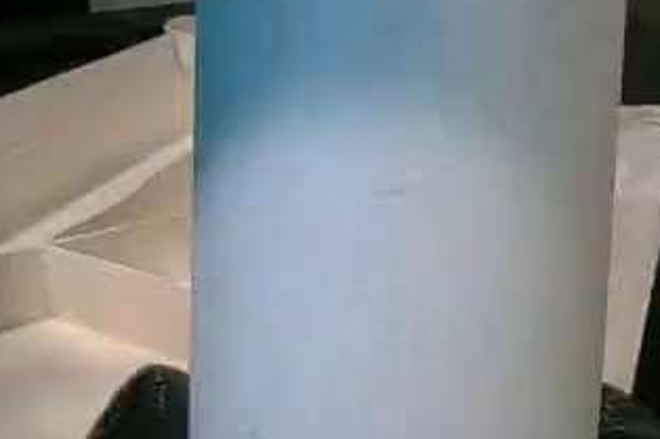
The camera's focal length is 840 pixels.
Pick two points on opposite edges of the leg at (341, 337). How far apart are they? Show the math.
True size ≈ 3.8 cm
Edges: (193, 335), (601, 342)
Apparent size = √((601 - 193)² + (342 - 335)²) = 408 px
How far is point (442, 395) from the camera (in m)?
0.07
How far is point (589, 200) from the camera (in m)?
0.07
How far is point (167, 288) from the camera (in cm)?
30.6
